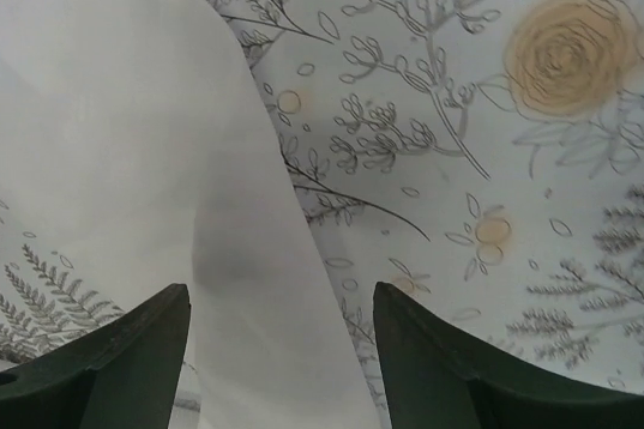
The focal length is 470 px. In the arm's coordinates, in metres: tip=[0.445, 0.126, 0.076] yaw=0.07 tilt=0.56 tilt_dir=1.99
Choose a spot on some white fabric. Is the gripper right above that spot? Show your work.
White fabric: pixel (94, 89)
Spot straight below the gripper: (309, 235)
Offset right in the image ≈ -0.092 m
Offset up in the image ≈ 0.059 m
Image right, in the arm's axes = (cos(yaw), sin(yaw)) = (cos(0.07), sin(0.07)) = (0.998, 0.070)
Image up, in the arm's axes = (-sin(yaw), cos(yaw)) = (-0.070, 0.998)
Move = offset right · image right + offset up · image up = -0.092 · (0.998, 0.070) + 0.059 · (-0.070, 0.998) = (-0.096, 0.052) m
Target = tip + move = (0.445, 0.126) + (-0.096, 0.052) = (0.349, 0.178) m
Length of the move = √((-0.096)² + 0.052²) = 0.109 m
Lined up (within 0.02 m)? 0.109 ≥ 0.02, so no
